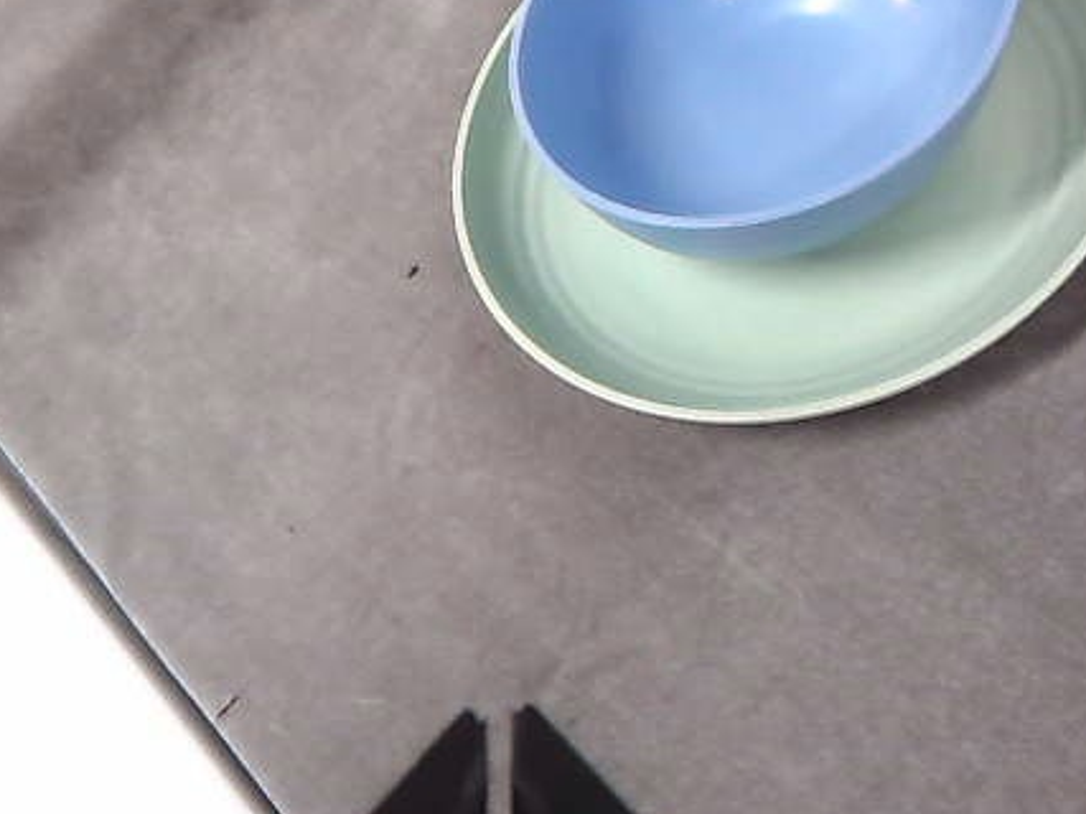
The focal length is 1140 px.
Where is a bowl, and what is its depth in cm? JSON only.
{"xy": [759, 49], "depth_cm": 36.1}
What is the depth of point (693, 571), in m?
0.32
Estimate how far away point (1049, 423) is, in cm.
30.1
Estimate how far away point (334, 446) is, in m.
0.38
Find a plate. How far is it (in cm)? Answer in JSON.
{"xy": [731, 342], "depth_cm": 33.9}
